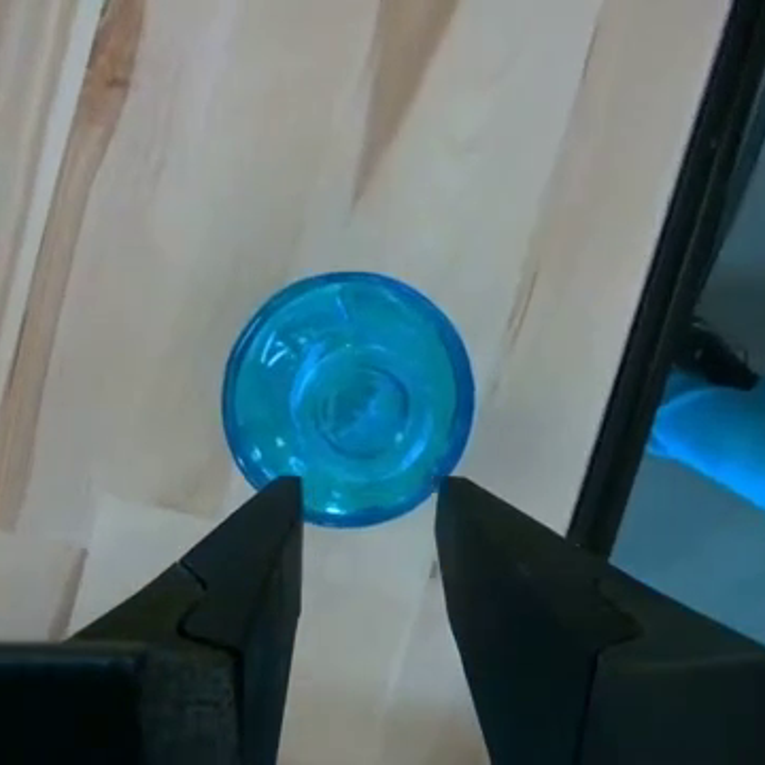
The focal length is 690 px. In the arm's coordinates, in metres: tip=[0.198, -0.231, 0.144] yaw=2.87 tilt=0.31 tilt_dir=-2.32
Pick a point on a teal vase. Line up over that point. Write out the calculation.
Teal vase: pixel (347, 398)
Going straight down, the gripper lands at: (322, 448)
Offset right in the image: about 0.006 m
Offset up in the image: about 0.012 m
Image right, in the arm's axes = (cos(yaw), sin(yaw)) = (cos(2.87), sin(2.87)) = (-0.963, 0.268)
Image up, in the arm's axes = (-sin(yaw), cos(yaw)) = (-0.268, -0.963)
Move = offset right * image right + offset up * image up = 0.006 * (-0.963, 0.268) + 0.012 * (-0.268, -0.963) = (-0.009, -0.010) m
Goal = tip + move = (0.198, -0.231) + (-0.009, -0.010) = (0.189, -0.241) m
Length of the move = sqrt((-0.009)^2 + (-0.010)^2) = 0.013 m
Lined up before moving (within 0.02 m)? 0.013 < 0.02, so yes
